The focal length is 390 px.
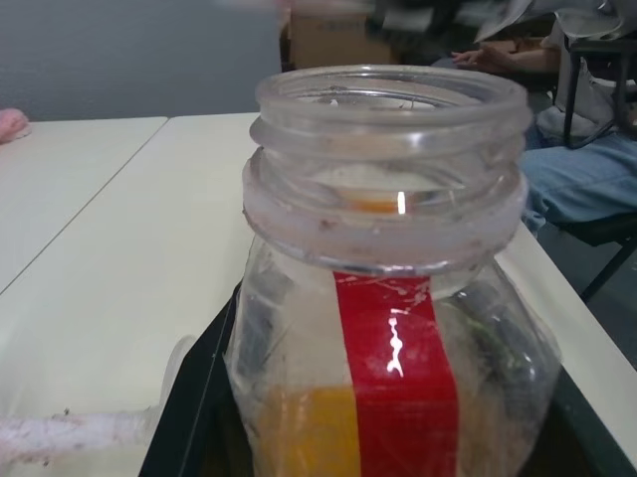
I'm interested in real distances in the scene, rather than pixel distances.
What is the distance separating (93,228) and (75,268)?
5.8 cm

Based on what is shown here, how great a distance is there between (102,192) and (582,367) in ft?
1.405

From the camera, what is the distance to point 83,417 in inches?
7.48

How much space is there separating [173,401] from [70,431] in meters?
0.168

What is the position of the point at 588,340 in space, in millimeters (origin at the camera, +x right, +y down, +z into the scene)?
(165, 61, 240)

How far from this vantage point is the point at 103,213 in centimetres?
36.4

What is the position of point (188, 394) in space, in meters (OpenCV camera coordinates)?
(-0.021, 0.024, 0.062)

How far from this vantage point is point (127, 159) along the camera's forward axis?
0.465 meters

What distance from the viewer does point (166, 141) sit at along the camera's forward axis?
511mm

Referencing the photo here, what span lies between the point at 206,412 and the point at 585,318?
0.273 meters

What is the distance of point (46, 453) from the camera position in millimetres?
175

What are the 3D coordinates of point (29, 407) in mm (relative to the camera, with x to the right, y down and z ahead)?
(-145, 84, 195)

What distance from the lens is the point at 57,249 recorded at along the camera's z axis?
0.317 meters

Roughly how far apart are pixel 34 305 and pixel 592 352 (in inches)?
14.16

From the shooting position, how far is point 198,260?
30.1cm

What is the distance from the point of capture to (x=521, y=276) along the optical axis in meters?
0.281

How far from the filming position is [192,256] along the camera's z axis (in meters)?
0.305
